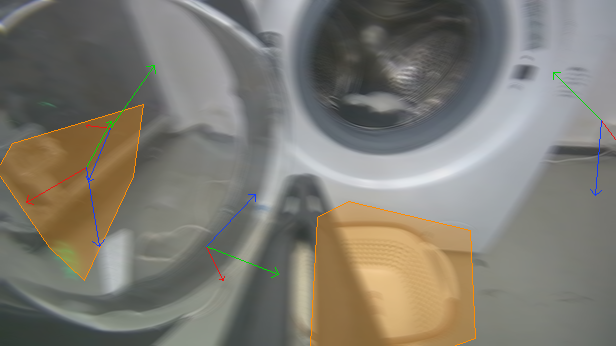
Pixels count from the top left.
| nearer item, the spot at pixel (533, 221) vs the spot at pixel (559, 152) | the spot at pixel (533, 221) |
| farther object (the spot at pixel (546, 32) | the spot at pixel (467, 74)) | the spot at pixel (467, 74) |
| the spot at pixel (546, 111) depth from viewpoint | 36.7 centimetres |
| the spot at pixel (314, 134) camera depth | 49.5 centimetres |
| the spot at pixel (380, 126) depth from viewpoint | 56.5 centimetres |
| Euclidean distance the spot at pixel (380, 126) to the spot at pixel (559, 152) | 93.8 centimetres |
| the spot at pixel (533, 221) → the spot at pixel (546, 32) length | 63.6 centimetres |
